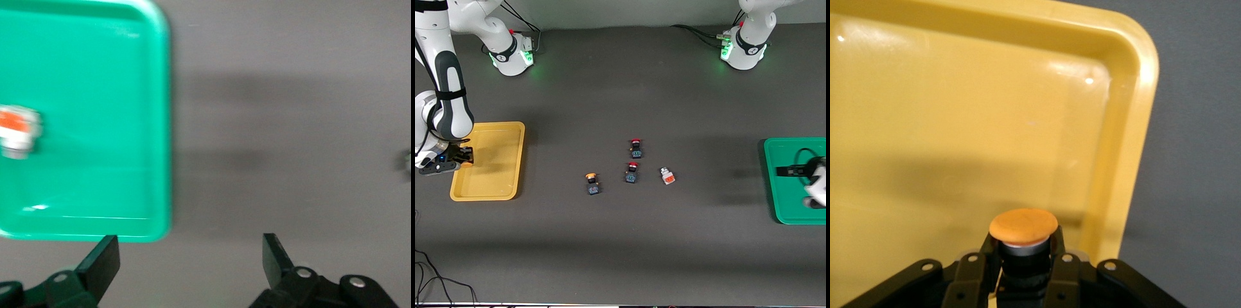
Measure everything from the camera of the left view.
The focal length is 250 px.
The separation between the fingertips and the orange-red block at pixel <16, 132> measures 27.5 cm.
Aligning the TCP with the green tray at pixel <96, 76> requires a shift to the left.
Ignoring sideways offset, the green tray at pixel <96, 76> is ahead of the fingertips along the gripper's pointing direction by 15.0 cm.
